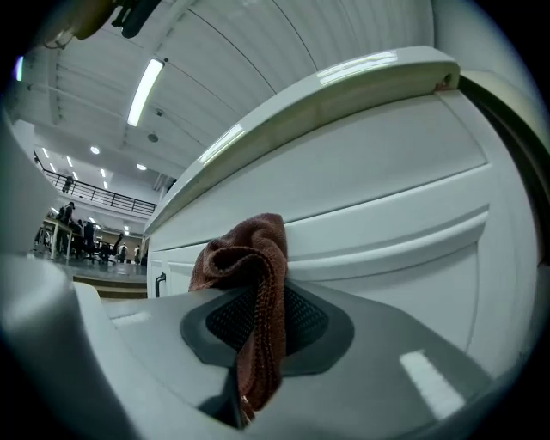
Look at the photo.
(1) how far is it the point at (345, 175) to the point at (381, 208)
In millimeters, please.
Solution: about 41 mm
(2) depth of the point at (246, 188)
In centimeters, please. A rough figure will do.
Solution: about 17 cm
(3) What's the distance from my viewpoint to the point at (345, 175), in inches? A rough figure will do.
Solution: about 4 in
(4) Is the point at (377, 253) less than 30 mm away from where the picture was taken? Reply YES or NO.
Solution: NO
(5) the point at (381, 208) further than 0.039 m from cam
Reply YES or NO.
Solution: YES
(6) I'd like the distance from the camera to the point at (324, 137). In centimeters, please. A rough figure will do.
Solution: about 12 cm
